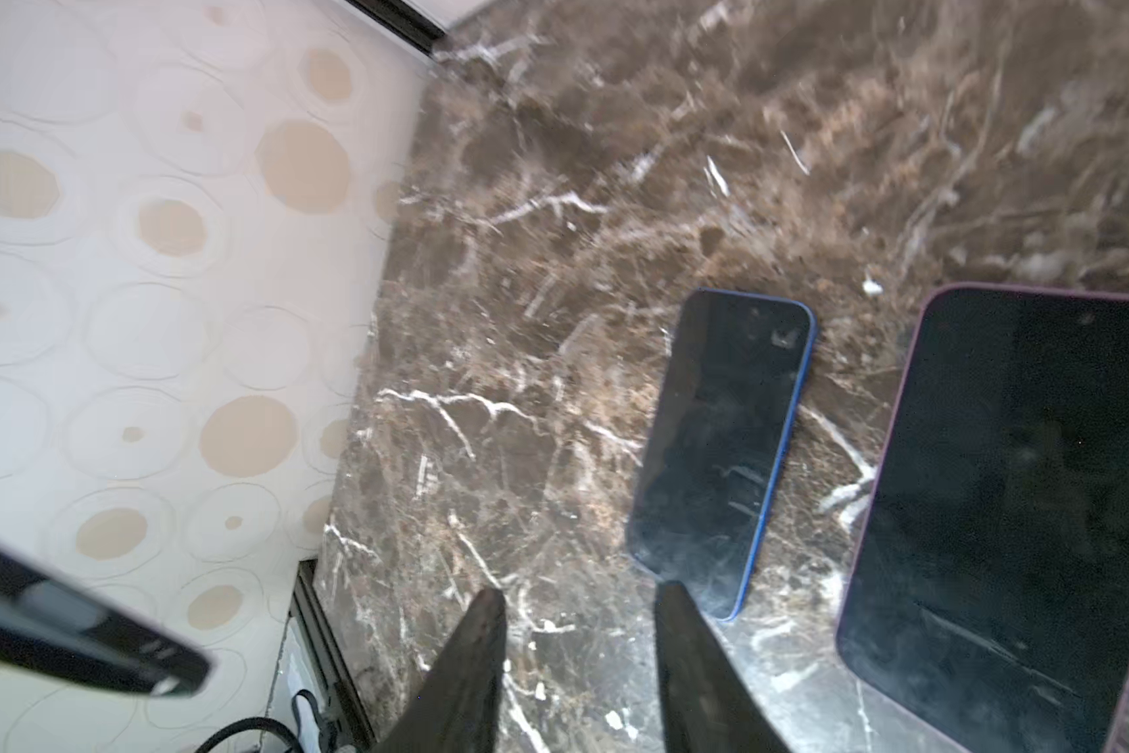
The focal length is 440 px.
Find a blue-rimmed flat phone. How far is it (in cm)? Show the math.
Location: (721, 455)
Opposite edges: (650, 432), (781, 467)
Span in the image = √((781 - 650)² + (467 - 432)²) = 136 px
True span ≈ 7.1 cm
Depth = focal length × true span / span in the image = 440 × 7.1 / 136 = 23.0 cm
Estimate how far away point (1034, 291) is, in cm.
14.9
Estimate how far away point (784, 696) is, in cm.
19.3
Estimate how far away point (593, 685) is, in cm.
26.3
